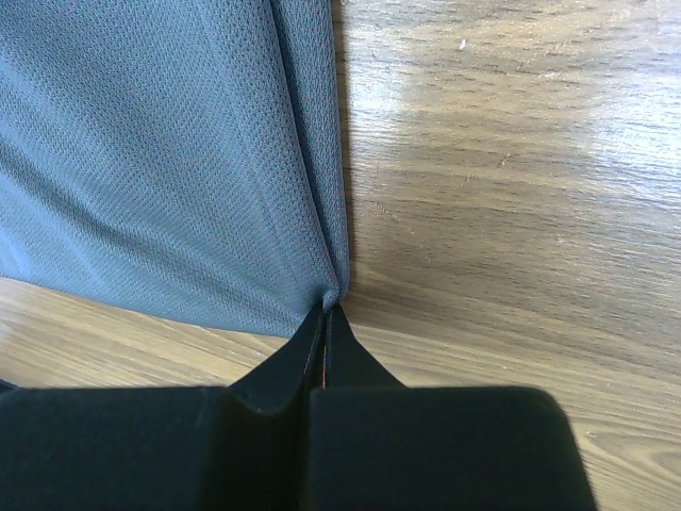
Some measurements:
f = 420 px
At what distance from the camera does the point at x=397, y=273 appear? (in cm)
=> 12.9
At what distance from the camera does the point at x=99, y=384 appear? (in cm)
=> 28.7
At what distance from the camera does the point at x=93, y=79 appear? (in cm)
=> 12.1
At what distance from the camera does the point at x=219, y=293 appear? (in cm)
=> 15.9
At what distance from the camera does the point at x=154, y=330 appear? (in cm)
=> 20.8
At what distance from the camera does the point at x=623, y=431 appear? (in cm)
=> 13.7
